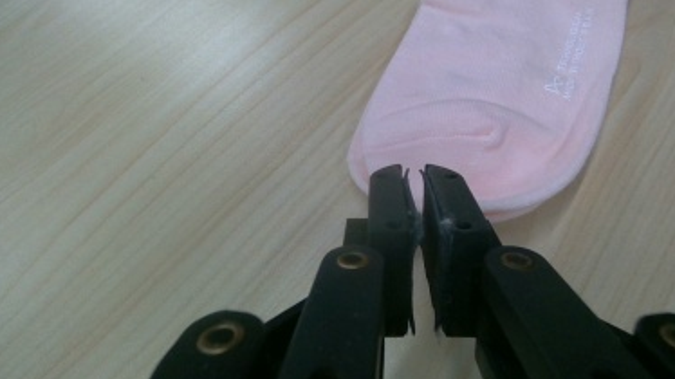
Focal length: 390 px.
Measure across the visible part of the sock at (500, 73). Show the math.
True size ≈ 8.5 cm
Endpoints: (397, 49), (608, 98)
Apparent size = √((608 - 397)² + (98 - 49)²) = 217 px
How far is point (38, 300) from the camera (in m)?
0.14
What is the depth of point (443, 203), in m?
0.09
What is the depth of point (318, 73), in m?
0.17
